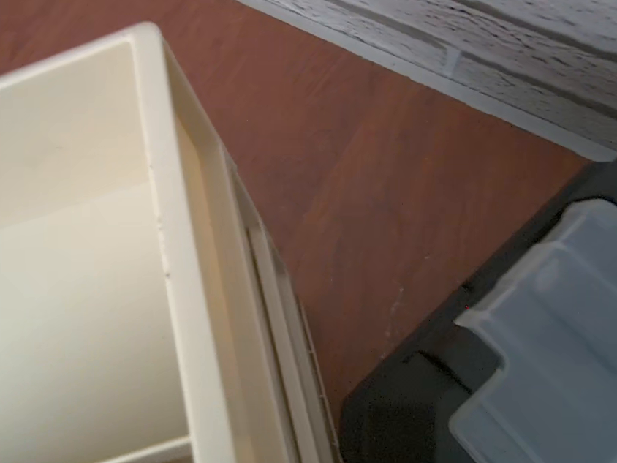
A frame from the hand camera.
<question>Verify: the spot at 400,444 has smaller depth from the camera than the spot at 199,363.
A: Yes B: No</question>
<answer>B</answer>
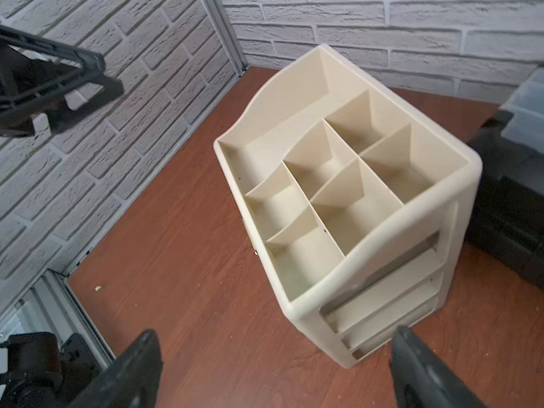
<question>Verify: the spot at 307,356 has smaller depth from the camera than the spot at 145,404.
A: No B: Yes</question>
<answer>A</answer>
